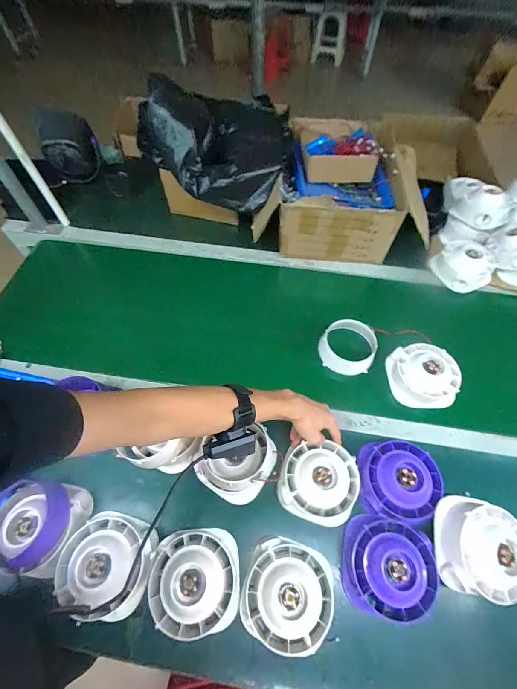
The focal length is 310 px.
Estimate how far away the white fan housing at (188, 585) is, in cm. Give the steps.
Opposite edges: (192, 529), (192, 641)
True span ≈ 17.5 cm
Span in the image = 641 − 529 = 112 px
Depth = focal length × true span ÷ span in the image = 310 × 17.5 ÷ 112 = 48.4 cm
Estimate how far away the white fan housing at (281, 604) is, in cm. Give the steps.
Opposite edges: (286, 538), (286, 657)
True span ≈ 18.4 cm
Span in the image = 657 − 538 = 119 px
Depth = focal length × true span ÷ span in the image = 310 × 18.4 ÷ 119 = 47.9 cm
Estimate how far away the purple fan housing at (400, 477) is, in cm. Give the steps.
Opposite edges: (360, 482), (443, 482)
True span ≈ 14.8 cm
Span in the image = 443 − 360 = 83 px
Depth = focal length × true span ÷ span in the image = 310 × 14.8 ÷ 83 = 55.3 cm
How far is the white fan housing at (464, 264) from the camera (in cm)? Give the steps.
Opposite edges: (428, 267), (493, 267)
True span ≈ 17.1 cm
Span in the image = 493 − 428 = 65 px
Depth = focal length × true span ÷ span in the image = 310 × 17.1 ÷ 65 = 81.6 cm
